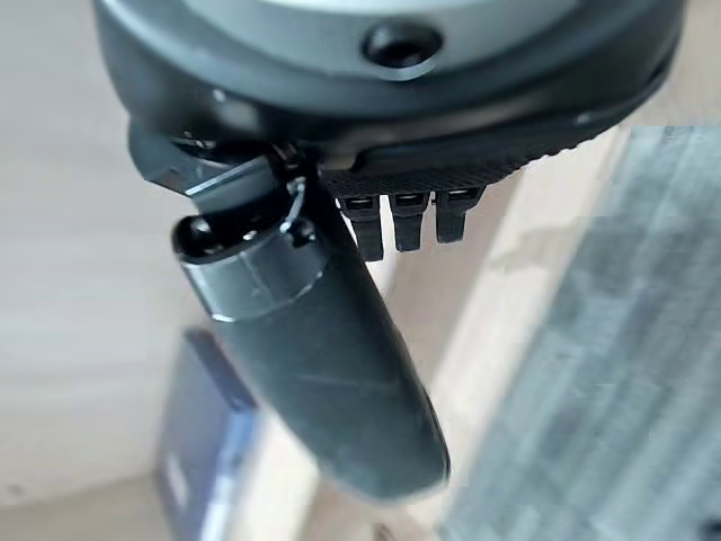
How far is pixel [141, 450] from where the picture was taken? ~525 millimeters
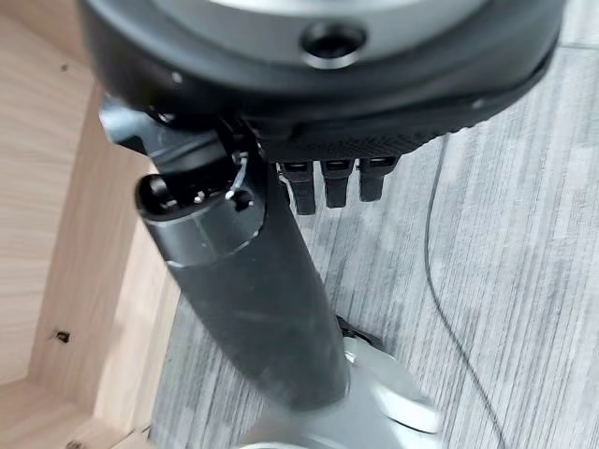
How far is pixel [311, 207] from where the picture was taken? ~154 millimeters
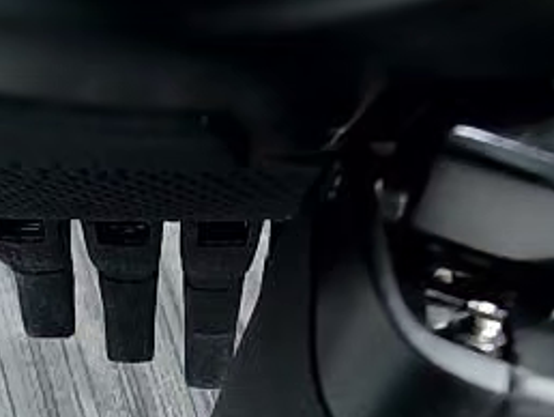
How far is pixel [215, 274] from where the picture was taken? ~140 millimeters
